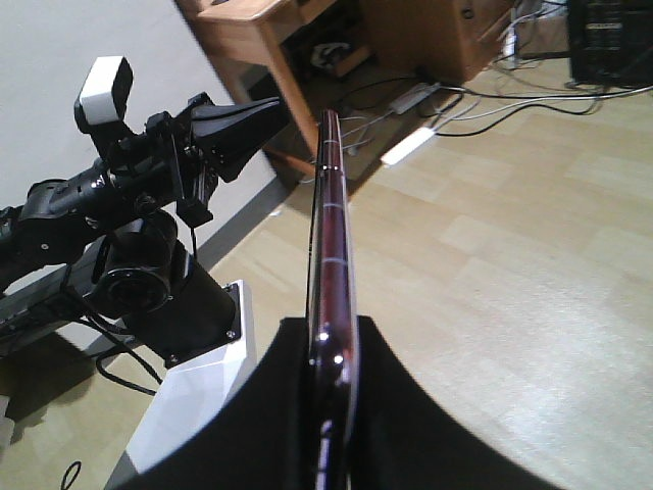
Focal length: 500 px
Quick check: how far is the point at (377, 246) from the point at (59, 439) in cm? Digits only.
=> 114
How far away does the point at (377, 246) sit from the point where this was shot in cm? Digits only.
=> 161
distance camera the point at (307, 140)
Measure in cm. Digits only.
=> 164
How far does the point at (303, 371) lie from the point of view of this shot in cm? Digits only.
=> 9
In the actual world, the point at (277, 394) is how far from the point at (303, 371) in cm? Digits only.
=> 1
